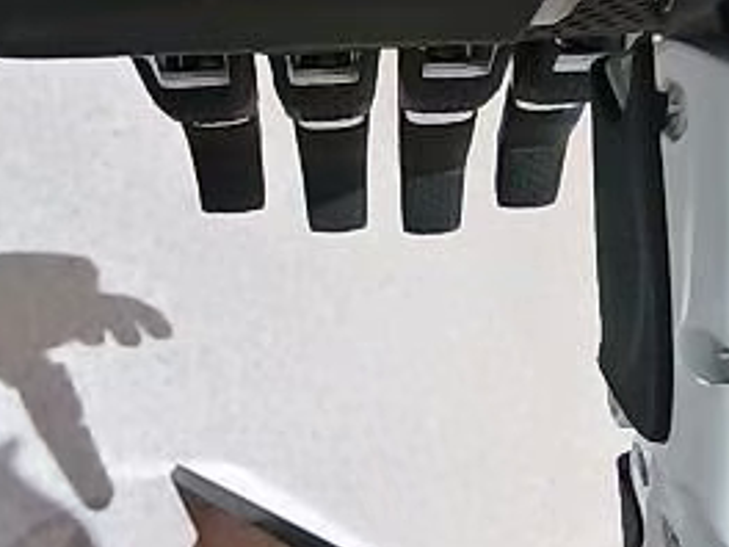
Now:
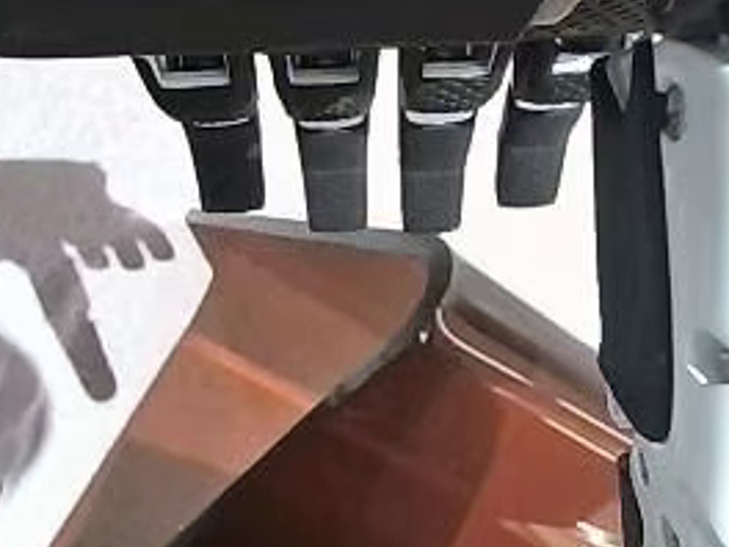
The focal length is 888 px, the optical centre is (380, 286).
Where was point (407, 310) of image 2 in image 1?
out of view
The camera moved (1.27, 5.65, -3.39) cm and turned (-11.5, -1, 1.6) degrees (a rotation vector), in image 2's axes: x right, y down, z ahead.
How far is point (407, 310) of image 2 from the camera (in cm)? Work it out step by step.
Same point in image 1: out of view, so can't triangulate
Depth ≈ 29.3 cm
